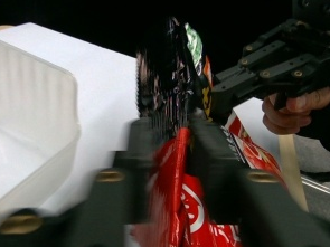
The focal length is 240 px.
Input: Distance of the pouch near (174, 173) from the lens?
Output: 3.7 inches
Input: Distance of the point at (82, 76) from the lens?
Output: 14.1 inches
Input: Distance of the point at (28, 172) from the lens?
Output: 8.3 inches
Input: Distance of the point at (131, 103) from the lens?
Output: 13.3 inches
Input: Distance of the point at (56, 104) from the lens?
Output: 7.9 inches
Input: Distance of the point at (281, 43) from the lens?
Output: 8.5 inches
